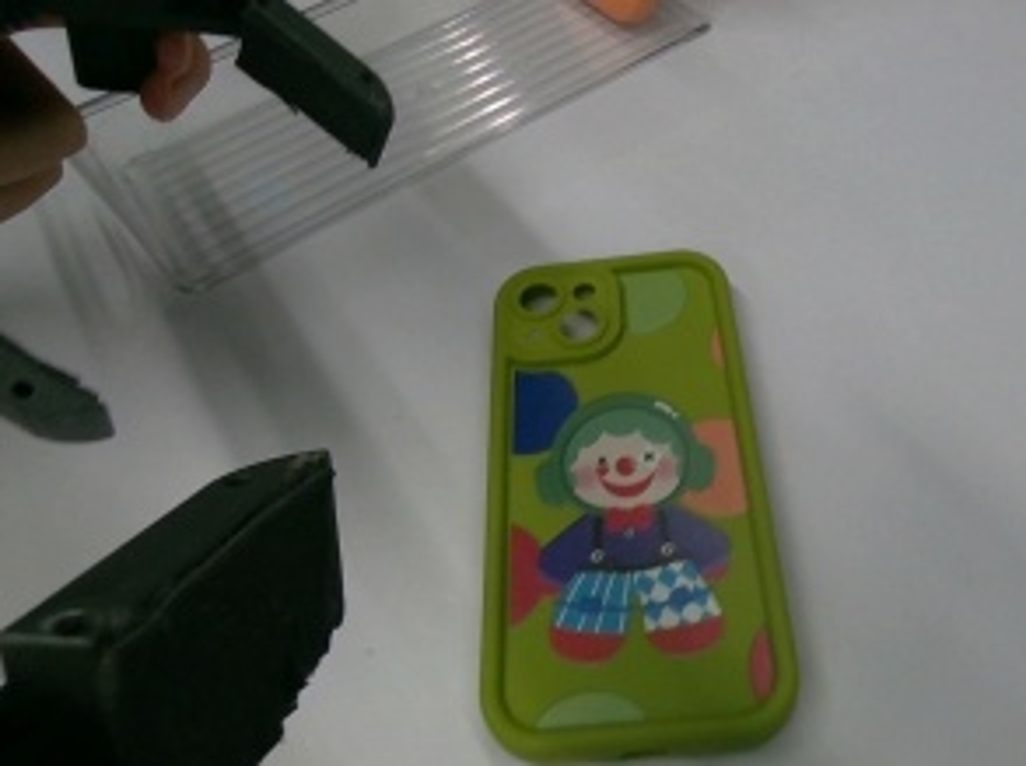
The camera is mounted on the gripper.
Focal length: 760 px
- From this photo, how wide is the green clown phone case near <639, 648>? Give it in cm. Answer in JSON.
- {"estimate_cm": 7.3}
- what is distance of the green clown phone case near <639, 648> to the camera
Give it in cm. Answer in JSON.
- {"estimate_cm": 18.2}
